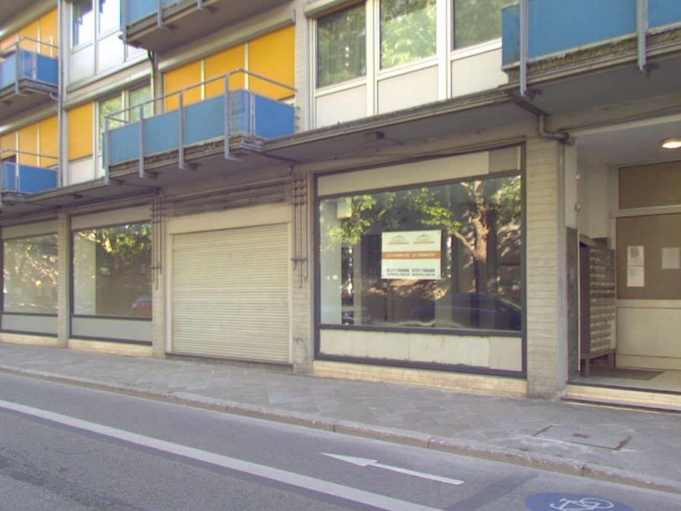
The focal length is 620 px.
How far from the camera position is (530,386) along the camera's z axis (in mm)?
8236

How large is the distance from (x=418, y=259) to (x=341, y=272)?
6.46ft

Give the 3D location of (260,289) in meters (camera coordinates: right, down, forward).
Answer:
(-1.47, 0.61, 11.26)

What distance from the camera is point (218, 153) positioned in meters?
9.86

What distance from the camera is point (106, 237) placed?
1658 cm

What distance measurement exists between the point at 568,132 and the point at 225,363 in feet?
23.1

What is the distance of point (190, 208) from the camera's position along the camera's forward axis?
40.9 feet

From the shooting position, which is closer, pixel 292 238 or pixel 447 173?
pixel 447 173

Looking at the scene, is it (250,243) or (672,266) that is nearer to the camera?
(672,266)

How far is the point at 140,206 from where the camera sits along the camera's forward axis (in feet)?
44.0

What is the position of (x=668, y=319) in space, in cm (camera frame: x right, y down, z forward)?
(480, 93, 957)

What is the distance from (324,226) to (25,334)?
10521 millimetres

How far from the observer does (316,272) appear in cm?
1043

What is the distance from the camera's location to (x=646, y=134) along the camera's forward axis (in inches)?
328

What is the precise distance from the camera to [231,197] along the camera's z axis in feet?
37.8

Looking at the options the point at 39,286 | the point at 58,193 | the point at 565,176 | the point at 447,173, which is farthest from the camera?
the point at 39,286

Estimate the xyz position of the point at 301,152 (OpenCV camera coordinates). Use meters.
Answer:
(-0.63, -1.58, 9.83)

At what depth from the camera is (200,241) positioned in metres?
12.2

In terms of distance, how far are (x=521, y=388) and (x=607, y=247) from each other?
294cm

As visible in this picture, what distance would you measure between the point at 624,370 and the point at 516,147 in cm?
360

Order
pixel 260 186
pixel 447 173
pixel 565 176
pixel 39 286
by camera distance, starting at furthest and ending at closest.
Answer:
pixel 39 286 > pixel 260 186 > pixel 447 173 > pixel 565 176

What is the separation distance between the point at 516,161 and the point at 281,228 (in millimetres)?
4188

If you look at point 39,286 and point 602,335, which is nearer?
point 602,335
